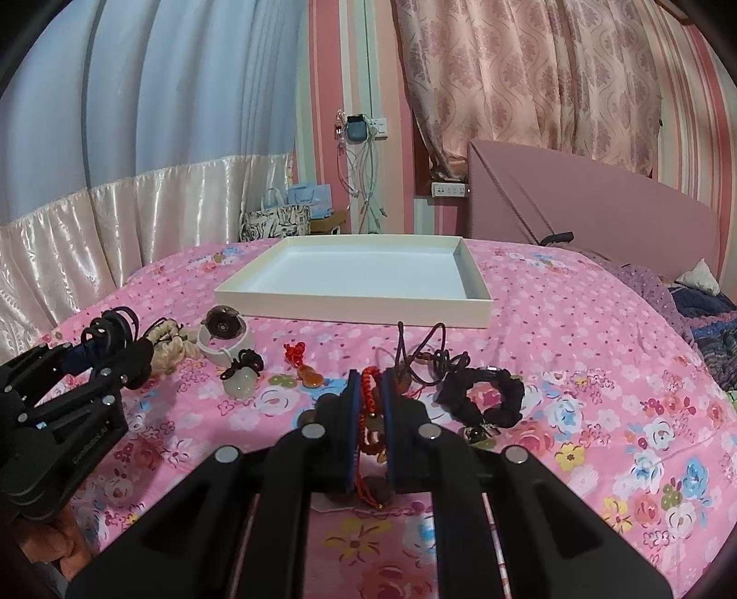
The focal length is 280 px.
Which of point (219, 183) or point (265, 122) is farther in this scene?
point (265, 122)

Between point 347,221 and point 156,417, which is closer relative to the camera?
point 156,417

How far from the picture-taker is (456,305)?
0.904 ft

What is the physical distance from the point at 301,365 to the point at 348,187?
1.100 metres

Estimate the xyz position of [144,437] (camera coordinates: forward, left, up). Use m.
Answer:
(0.154, 0.178, -0.108)

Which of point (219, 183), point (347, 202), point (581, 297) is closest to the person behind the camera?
point (581, 297)

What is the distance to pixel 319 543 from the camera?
0.348 feet

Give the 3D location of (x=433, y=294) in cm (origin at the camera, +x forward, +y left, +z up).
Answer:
(35.9, -8.3, 1.1)

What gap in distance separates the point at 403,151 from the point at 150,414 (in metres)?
1.203

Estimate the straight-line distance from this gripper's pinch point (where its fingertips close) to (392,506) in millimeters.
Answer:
76

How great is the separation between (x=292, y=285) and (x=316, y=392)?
22.0 cm

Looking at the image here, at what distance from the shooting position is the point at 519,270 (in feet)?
1.278

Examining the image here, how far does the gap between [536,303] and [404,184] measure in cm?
96.9

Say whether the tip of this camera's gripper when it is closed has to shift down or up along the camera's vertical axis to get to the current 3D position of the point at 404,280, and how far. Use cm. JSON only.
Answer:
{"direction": "up", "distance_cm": 6.8}

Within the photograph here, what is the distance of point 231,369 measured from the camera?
22.1 centimetres

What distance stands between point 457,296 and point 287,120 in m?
1.169

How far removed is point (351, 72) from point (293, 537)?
136.7cm

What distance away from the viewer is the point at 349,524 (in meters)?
0.118

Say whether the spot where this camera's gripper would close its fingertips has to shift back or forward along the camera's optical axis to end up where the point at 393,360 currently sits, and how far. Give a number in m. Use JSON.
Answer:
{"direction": "forward", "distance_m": 0.120}

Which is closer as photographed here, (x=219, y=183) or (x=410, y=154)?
(x=219, y=183)

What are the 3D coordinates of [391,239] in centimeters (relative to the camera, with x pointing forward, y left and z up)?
(49.6, -4.1, 11.2)

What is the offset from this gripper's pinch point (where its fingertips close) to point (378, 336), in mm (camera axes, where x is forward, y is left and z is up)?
(154, -9, 3)

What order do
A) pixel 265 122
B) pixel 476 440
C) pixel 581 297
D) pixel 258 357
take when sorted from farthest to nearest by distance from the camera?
1. pixel 265 122
2. pixel 581 297
3. pixel 258 357
4. pixel 476 440

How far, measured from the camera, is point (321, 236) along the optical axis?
0.513 meters

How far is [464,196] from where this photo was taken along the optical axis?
1067 mm

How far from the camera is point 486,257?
44.8 centimetres

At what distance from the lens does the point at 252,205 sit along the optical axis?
93.1cm
